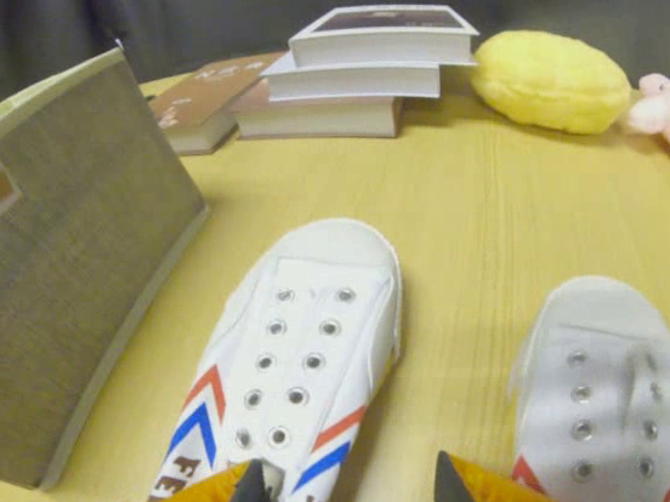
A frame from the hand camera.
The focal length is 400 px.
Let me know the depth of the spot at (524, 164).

31.1 centimetres

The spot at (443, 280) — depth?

23.9 centimetres

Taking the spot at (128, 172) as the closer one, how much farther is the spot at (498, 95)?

11.0 centimetres

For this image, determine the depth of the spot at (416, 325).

21.8 centimetres

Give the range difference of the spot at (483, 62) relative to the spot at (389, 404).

15.4 centimetres

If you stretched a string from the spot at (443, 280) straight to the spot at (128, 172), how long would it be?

21.6 centimetres

